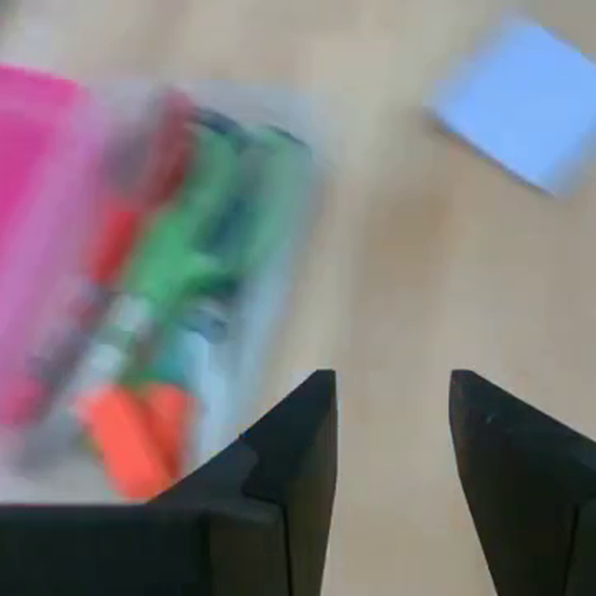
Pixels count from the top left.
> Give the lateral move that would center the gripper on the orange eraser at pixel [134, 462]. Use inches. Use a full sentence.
Laterally, the orange eraser at pixel [134, 462] lies away from the gripper tips by 3.8 inches to the left.
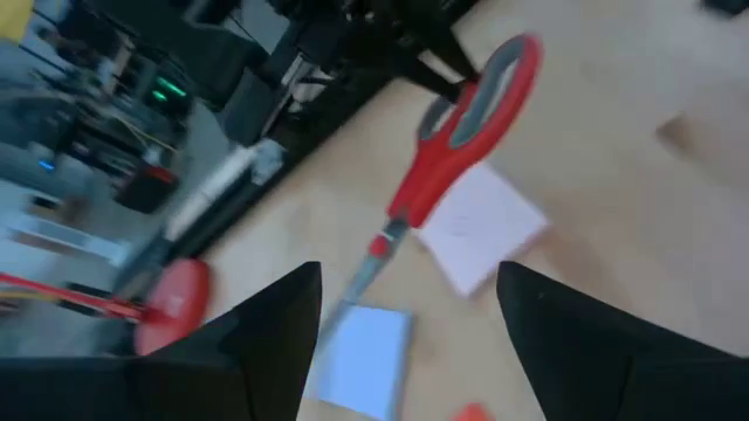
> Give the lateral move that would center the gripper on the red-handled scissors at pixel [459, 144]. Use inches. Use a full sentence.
Laterally, the red-handled scissors at pixel [459, 144] lies away from the gripper tips by 0.9 inches to the right.
